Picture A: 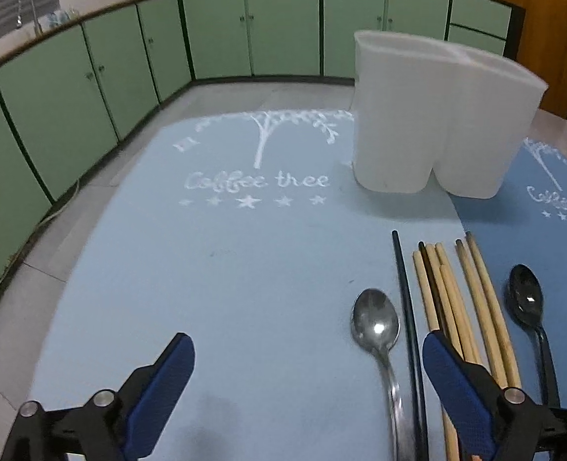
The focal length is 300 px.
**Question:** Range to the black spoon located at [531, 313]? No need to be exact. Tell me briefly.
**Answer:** It's 14 cm away.

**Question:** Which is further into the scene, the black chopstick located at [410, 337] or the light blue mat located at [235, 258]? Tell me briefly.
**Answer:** The light blue mat is further.

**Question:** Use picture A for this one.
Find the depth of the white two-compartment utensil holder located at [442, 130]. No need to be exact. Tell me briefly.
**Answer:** The depth is 20 cm.

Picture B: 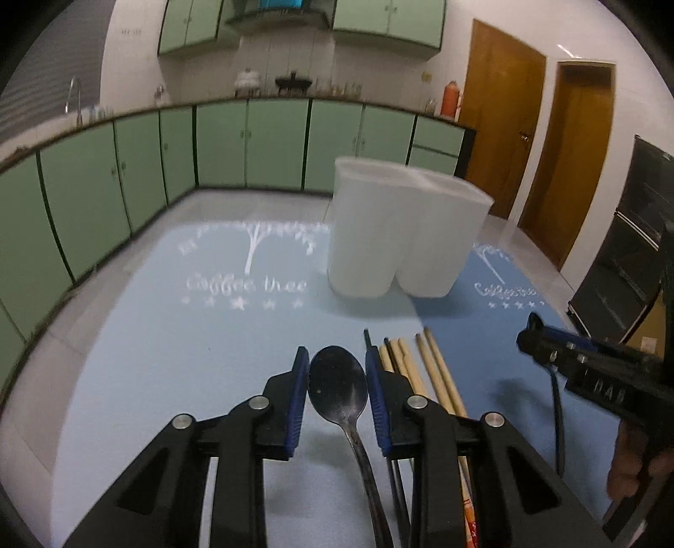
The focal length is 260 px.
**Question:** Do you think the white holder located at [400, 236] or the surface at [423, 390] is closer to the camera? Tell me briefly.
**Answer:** The surface at [423, 390] sits closer.

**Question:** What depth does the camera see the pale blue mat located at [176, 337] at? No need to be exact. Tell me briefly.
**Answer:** About 19 cm.

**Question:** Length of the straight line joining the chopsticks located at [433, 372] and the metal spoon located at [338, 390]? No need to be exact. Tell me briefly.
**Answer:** Looks like 11 cm.

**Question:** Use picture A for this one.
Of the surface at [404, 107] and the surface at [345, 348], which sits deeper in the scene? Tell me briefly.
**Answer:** I'd go with the surface at [404, 107].

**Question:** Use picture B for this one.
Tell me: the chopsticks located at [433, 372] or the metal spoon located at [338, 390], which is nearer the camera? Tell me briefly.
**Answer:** That's the metal spoon.

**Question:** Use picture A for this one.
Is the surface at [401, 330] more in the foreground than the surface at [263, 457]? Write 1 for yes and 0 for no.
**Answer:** 0

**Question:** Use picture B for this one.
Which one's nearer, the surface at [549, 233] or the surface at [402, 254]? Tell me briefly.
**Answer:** The surface at [402, 254], it seems.

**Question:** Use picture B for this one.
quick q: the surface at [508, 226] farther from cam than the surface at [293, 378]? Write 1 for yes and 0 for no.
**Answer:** 1

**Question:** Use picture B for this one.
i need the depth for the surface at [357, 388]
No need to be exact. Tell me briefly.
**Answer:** Maybe 11 cm.

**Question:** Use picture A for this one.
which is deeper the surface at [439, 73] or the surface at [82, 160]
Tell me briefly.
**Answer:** Looks like the surface at [82, 160].

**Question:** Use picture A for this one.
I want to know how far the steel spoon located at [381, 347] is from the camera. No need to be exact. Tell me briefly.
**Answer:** Roughly 15 cm.

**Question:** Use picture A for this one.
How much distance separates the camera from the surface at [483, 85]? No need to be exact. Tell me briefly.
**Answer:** 16 cm from the camera.

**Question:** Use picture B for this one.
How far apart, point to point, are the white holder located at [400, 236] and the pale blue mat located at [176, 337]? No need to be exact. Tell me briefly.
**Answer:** Roughly 22 cm in a straight line.

